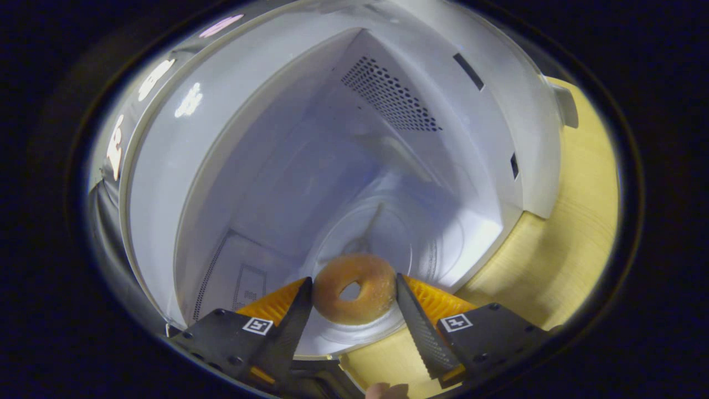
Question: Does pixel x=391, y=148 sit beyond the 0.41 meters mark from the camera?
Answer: No.

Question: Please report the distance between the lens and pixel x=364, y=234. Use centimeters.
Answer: 24.1 centimeters.

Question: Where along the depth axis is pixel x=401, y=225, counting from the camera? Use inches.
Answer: 8.0 inches.

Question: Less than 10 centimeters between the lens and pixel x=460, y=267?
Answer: No.

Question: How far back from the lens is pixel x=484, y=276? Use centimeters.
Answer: 13.3 centimeters.

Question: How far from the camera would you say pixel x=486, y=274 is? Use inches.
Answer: 5.3 inches.

